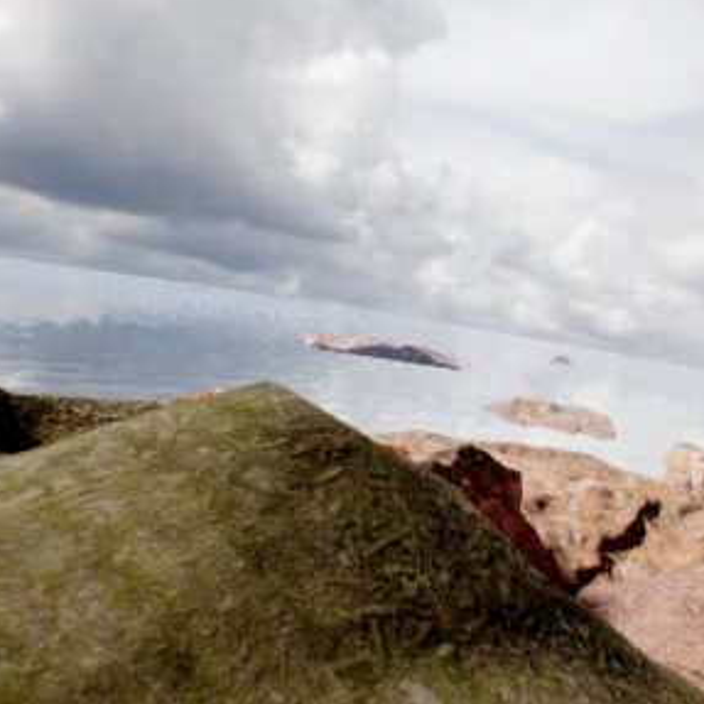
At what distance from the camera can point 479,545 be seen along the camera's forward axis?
25203 millimetres

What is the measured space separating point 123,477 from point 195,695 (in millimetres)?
7733

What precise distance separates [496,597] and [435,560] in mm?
2301

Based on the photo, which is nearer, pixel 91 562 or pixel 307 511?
pixel 91 562

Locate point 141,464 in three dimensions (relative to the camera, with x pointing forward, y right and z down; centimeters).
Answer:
(2344, -557, 327)

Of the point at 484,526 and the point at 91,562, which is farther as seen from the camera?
the point at 484,526

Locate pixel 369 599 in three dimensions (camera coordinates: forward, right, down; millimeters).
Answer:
(20201, 638, 6379)

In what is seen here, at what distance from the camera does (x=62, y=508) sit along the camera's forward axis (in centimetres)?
2118

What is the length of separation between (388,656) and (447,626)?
2.44 metres

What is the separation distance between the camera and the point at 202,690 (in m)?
16.6

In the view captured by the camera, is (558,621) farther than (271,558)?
Yes

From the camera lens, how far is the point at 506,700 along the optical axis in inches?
742

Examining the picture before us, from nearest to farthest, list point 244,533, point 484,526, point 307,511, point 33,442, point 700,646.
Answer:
point 244,533 < point 307,511 < point 484,526 < point 700,646 < point 33,442

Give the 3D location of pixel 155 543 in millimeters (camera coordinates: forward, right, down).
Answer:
(19818, -4374, 4628)

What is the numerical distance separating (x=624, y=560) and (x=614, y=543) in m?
1.65

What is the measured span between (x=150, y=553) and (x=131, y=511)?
181cm

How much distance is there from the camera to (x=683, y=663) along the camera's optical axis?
35650 mm

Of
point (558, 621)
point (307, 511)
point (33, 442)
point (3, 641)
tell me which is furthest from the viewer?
point (33, 442)

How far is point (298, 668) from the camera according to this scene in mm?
17520

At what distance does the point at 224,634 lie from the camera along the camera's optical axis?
58.5 feet

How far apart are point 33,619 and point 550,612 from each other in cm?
1495

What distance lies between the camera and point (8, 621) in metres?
17.0

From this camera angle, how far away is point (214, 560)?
19.7m
